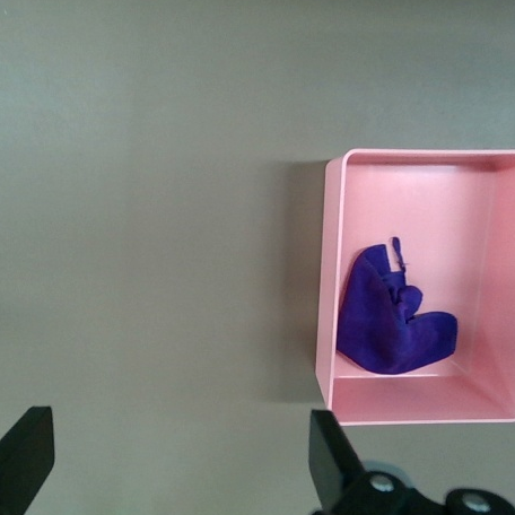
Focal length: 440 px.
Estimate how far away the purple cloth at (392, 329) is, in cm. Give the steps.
Physical size ≈ 15.7 cm
Edge pixels: (351, 271), (419, 366)
Apparent size = √((419 - 351)² + (366 - 271)²) = 117 px
Distance = focal length × physical size / apparent size = 440 × 15.7 / 117 = 59.0 cm
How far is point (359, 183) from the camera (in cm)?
55.9
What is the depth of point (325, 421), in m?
0.136
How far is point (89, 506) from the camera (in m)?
0.648
